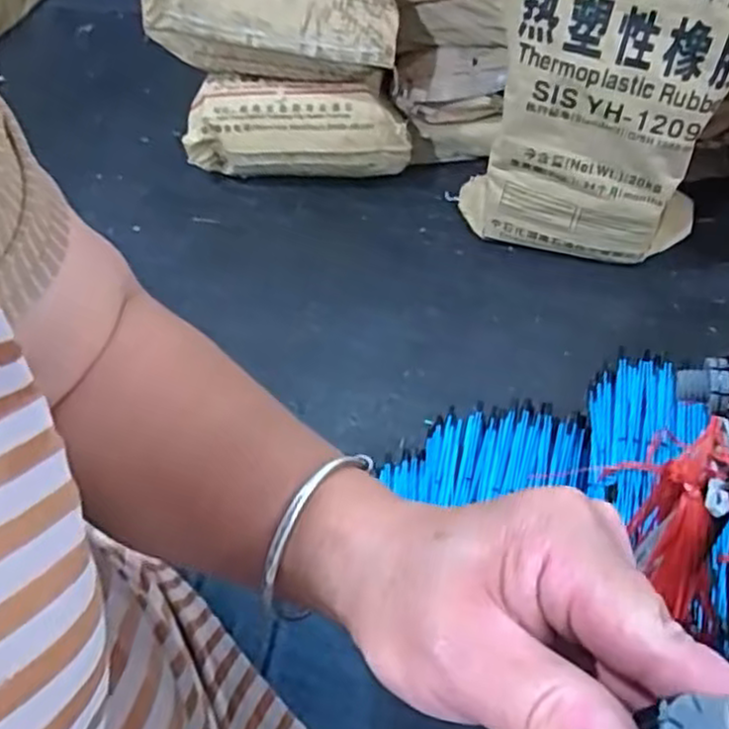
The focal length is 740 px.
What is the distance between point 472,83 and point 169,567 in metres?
1.556

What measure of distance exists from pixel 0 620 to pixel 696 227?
1.790 m

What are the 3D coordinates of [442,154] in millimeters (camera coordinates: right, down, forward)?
(207, -540, 1870)

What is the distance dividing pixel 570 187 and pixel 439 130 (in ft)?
1.728

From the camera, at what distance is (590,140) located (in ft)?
4.324

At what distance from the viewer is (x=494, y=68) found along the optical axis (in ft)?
5.475

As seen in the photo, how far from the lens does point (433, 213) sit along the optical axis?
172.7cm

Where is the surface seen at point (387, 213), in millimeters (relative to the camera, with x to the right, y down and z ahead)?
(60, -358, 1733)

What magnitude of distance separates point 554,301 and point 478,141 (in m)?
0.532

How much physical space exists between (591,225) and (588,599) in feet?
4.548

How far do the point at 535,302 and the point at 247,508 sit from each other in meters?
1.332

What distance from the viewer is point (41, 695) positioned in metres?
0.167

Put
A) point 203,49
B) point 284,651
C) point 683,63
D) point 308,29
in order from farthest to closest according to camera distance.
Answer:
point 203,49, point 308,29, point 683,63, point 284,651

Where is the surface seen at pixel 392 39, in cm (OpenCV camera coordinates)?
(6.2, -67.0, 149.8)

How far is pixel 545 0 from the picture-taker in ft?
3.820

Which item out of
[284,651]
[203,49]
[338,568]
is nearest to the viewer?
[338,568]

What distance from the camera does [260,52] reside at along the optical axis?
5.318ft

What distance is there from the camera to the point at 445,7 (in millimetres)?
1638

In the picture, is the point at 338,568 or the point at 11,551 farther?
the point at 338,568

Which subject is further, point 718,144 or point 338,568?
point 718,144

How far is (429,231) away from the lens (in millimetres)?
1690

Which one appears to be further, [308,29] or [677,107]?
[308,29]

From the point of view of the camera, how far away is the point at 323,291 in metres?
1.683
